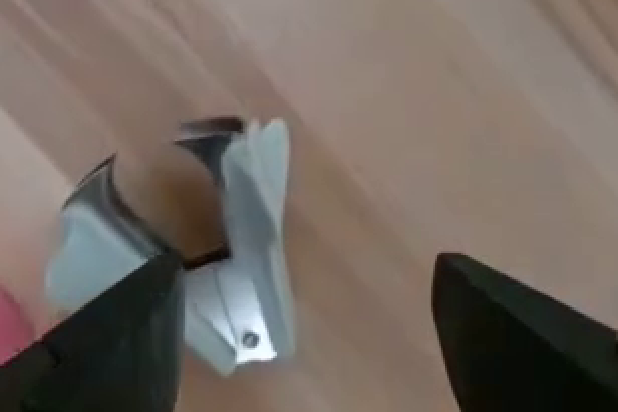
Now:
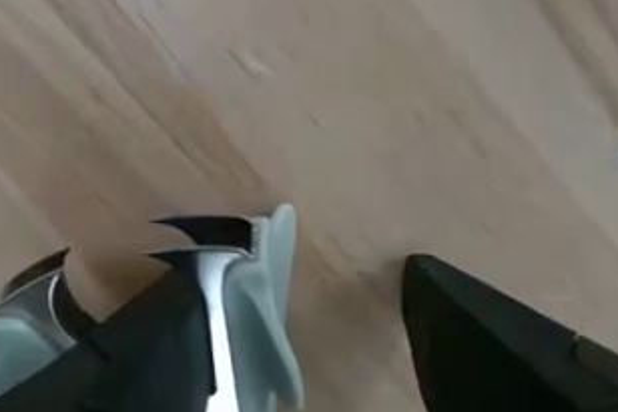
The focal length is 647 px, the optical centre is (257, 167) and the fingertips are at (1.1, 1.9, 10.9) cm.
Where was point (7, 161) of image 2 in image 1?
[101, 108]
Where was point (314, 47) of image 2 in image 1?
[338, 13]
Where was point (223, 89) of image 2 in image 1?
[268, 46]
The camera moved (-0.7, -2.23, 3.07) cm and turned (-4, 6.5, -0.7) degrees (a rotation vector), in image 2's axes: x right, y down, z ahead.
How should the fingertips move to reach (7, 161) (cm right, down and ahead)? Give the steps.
In image 1: (101, 108)
Lens distortion: small
With the camera's turn undone = (101, 108) rotated by (4, -6.5, 0.7) degrees = (20, 57)
Shift in y = 57 - 161 = -104 px
Pixels from centre = 57 - 167 = -110 px
Depth = (focal length * move down - pixels from centre * move ahead) / shift = (647 * (-2.23) - (-110) * 3.07) / (-104) = (-1442.81 - (-337.7)) / (-104) = -1105.11 / (-104) = 10.6 cm
Right of the camera = (x - centre x) * depth / focal length = (7 - 257) * 10.6 / 647 = -4.1 cm
Down from the camera = (y - centre y) * depth / focal length = (161 - 167) * 10.6 / 647 = -0.1 cm
Offset = (right, down, depth) - fingertips = (-4.1, -0.1, 10.6) - (1.1, 1.9, 10.9) = (-5.2, -2.0, -0.3) cm
If I closed now, would that point be between the fingertips? no
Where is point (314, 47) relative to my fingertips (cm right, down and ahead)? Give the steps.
In image 1: (338, 13)
Lens distortion: small
With the camera's turn undone = (338, 13) rotated by (4, -6.5, 0.7) degrees = (267, -34)
Shift in y = -34 - 47 = -81 px
Pixels from centre = -34 - 167 = -201 px
Depth = (focal length * move down - pixels from centre * move ahead) / shift = (647 * (-2.23) - (-201) * 3.07) / (-81) = (-1442.81 - (-617.07)) / (-81) = -825.74 / (-81) = 10.2 cm
Right of the camera = (x - centre x) * depth / focal length = (314 - 257) * 10.2 / 647 = 0.9 cm
Down from the camera = (y - centre y) * depth / focal length = (47 - 167) * 10.2 / 647 = -1.9 cm
Offset = (right, down, depth) - fingertips = (0.9, -1.9, 10.2) - (1.1, 1.9, 10.9) = (-0.2, -3.8, -0.7) cm
If I closed now, would that point be between the fingertips? no
